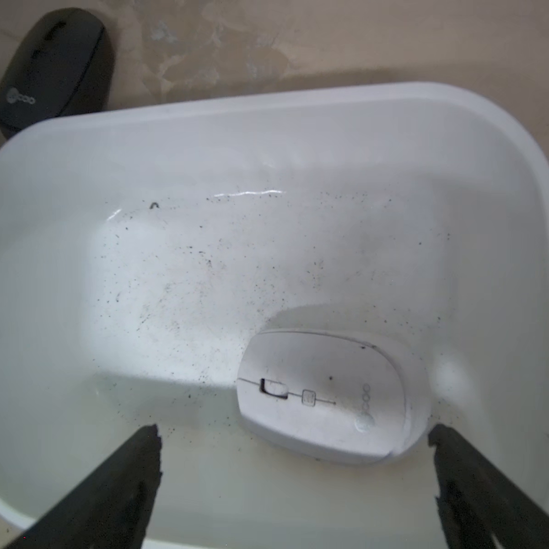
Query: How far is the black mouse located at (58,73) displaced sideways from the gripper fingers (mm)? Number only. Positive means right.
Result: -151
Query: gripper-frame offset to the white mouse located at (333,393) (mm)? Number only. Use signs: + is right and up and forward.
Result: [17, -25, 44]
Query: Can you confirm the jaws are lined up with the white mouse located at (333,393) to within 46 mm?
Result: Yes.
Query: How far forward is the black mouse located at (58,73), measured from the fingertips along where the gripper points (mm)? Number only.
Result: 162
